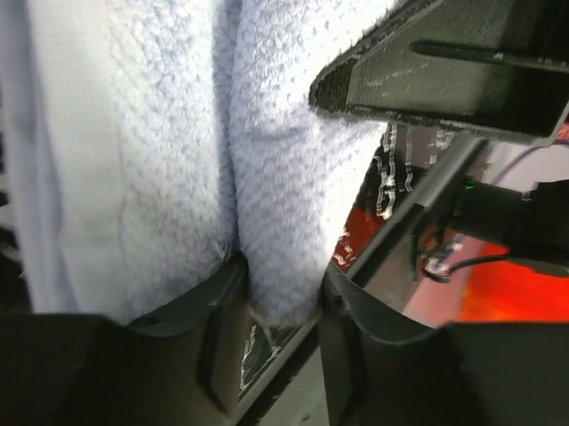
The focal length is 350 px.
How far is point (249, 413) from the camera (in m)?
0.225
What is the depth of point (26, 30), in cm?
7.9
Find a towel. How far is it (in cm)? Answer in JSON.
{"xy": [169, 148], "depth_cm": 10.8}
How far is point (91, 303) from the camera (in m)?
0.106
